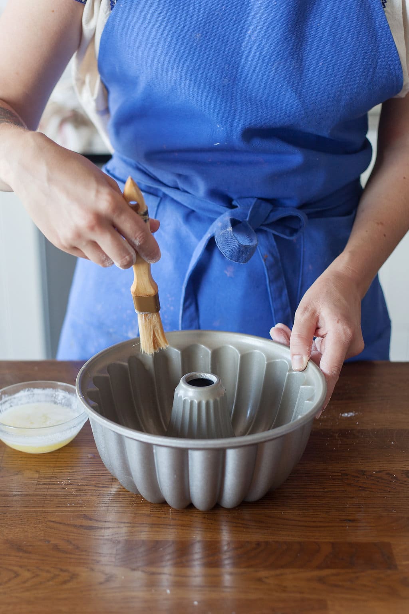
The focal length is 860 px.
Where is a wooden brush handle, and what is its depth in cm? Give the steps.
Position in the image: (140, 264)
Endpoints: (130, 177), (145, 296)
Size in pixels = sqrt((145 - 130)^2 + (296 - 177)^2) = 120 px
True size ≈ 12.4 cm
Depth = focal length * true size / size in pixels = 860 * 12.4 / 120 = 88.9 cm
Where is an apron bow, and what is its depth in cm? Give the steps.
Position in the image: (251, 220)
Endpoints: (215, 239), (302, 212)
Size in pixels = sqrt((302 - 215)^2 + (239 - 212)^2) = 91 px
True size ≈ 11.3 cm
Depth = focal length * true size / size in pixels = 860 * 11.3 / 91 = 106.8 cm
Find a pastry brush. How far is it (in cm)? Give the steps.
Position in the image: (145, 284)
Endpoints: (130, 177), (153, 352)
Size in pixels = sqrt((153 - 130)^2 + (352 - 177)^2) = 177 px
True size ≈ 18.6 cm
Depth = focal length * true size / size in pixels = 860 * 18.6 / 177 = 90.4 cm
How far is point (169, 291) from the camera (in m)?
1.122
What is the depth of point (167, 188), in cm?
111.8
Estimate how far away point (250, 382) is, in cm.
98.2
